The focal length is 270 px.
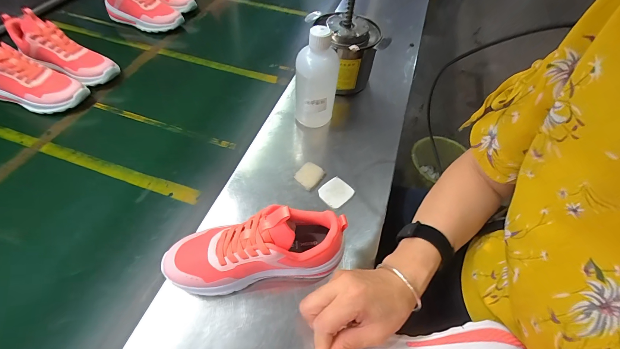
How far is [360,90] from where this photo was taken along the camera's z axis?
24.39 inches

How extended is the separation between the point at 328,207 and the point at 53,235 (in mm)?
430

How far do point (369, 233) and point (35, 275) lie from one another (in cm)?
48.7

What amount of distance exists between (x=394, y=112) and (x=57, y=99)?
27.82 inches

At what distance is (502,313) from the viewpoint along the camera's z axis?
28.6 cm

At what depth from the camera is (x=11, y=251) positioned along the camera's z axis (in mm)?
404

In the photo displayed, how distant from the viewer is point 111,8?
0.74 meters

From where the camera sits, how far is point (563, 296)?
19.6 centimetres

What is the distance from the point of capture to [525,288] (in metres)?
0.23

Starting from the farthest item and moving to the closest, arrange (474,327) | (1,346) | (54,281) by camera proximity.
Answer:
(54,281) > (1,346) > (474,327)

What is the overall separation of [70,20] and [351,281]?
1.06 meters

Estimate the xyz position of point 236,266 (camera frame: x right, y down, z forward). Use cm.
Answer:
(-8.5, 10.7, 31.4)

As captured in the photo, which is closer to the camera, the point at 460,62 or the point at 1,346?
the point at 1,346

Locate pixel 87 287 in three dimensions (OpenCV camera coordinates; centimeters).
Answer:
(-31.2, 15.8, 38.1)

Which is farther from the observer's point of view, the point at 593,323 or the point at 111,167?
the point at 111,167

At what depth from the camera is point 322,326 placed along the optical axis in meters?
0.26

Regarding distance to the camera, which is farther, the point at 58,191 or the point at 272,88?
the point at 272,88

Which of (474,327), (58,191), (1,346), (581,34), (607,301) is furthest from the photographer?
(58,191)

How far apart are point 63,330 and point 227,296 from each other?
0.704ft

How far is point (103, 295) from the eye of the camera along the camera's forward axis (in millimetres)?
376

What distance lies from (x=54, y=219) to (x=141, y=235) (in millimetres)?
145

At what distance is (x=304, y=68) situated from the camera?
1.471 feet

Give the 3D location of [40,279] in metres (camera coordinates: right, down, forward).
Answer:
(-0.382, 0.149, 0.384)
